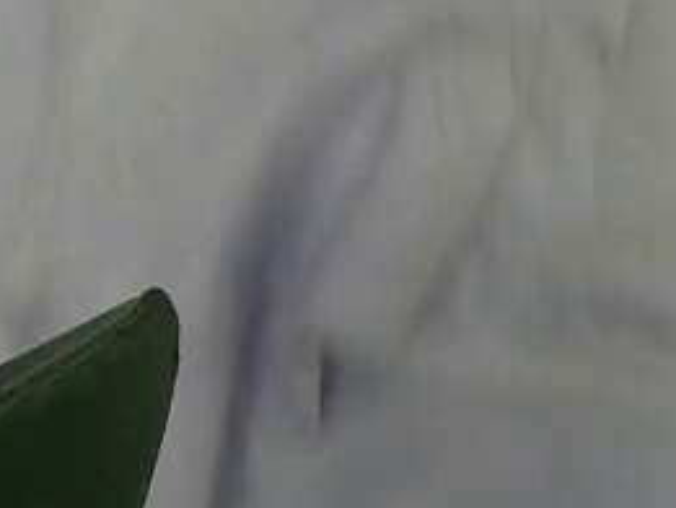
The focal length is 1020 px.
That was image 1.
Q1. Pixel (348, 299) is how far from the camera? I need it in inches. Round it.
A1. 11 in

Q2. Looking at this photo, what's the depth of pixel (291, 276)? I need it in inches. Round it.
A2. 11 in

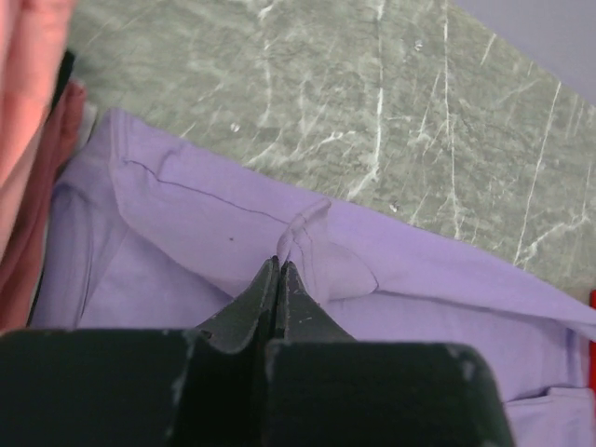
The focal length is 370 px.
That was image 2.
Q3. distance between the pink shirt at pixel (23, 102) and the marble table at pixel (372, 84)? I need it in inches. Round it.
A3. 12 in

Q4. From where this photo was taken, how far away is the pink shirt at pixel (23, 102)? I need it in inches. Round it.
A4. 7 in

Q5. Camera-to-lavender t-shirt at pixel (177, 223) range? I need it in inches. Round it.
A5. 10 in

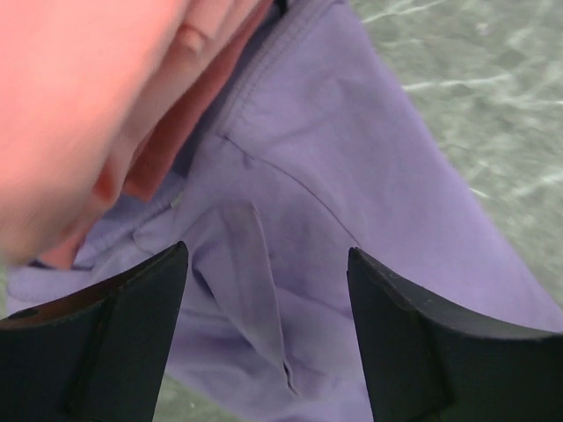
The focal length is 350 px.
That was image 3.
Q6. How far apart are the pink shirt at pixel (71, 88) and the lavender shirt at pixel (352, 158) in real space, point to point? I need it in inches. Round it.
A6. 7 in

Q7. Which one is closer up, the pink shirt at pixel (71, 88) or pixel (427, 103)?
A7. the pink shirt at pixel (71, 88)

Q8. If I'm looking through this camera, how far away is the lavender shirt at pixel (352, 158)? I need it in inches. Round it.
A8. 8 in

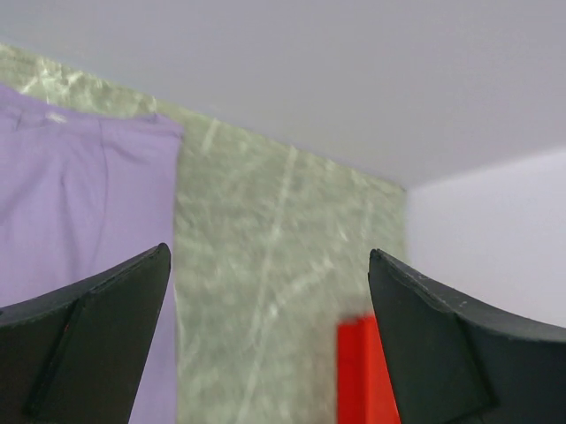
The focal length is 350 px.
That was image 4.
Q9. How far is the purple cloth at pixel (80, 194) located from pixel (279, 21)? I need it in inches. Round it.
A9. 11 in

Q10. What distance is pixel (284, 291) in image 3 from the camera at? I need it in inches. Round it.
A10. 9 in

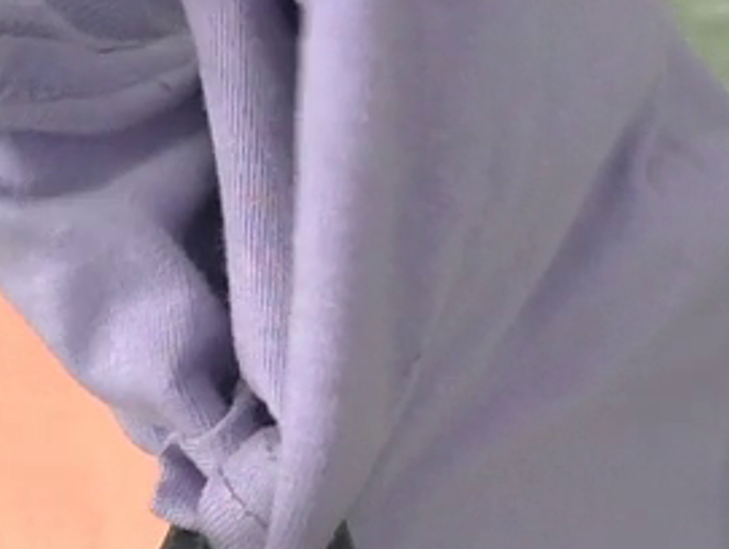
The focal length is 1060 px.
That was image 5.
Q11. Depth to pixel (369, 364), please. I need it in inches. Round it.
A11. 5 in

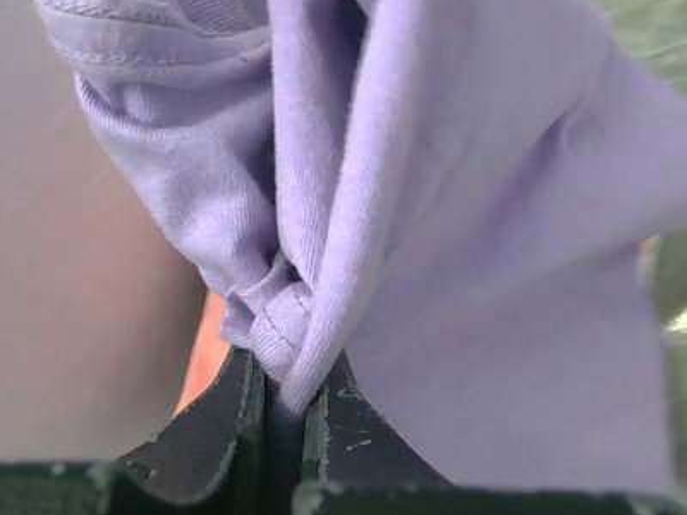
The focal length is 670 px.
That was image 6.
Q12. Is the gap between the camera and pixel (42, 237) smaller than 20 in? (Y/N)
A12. Y

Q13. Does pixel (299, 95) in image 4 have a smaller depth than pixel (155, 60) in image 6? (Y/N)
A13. N

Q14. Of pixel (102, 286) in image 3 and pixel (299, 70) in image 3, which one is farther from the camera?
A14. pixel (299, 70) in image 3

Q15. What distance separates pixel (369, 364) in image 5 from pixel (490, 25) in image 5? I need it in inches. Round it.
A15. 2 in

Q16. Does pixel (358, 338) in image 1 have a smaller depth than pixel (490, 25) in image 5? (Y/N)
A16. N

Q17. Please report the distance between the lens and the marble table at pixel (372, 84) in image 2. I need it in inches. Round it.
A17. 15 in

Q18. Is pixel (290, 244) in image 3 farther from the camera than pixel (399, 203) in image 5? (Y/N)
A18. Y

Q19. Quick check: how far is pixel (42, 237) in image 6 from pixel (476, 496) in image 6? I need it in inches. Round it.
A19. 14 in

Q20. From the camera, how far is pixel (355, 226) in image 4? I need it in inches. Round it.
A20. 26 in

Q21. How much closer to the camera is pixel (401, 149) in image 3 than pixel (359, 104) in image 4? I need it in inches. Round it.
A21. 10 in

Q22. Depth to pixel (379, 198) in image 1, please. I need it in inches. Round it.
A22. 11 in

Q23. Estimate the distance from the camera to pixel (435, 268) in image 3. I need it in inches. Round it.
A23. 10 in

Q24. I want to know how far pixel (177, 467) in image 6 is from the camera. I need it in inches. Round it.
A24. 3 in

